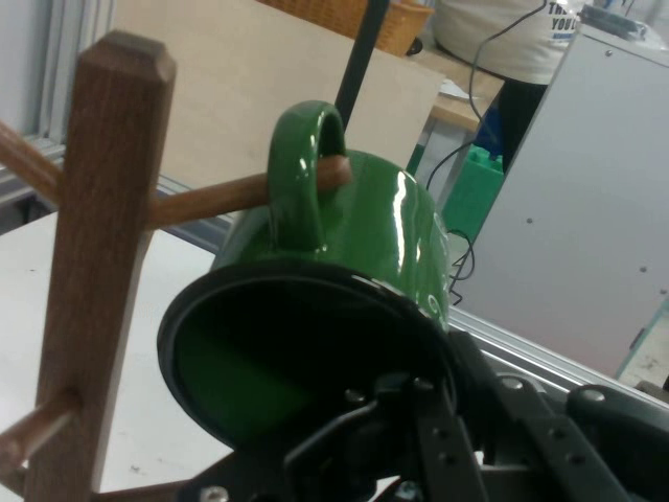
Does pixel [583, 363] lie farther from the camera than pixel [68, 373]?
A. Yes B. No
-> A.
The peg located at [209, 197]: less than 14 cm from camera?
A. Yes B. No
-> B.
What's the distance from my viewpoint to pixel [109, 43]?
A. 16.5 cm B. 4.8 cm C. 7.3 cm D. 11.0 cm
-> A.
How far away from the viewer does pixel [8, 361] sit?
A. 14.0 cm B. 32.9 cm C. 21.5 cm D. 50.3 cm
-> D.
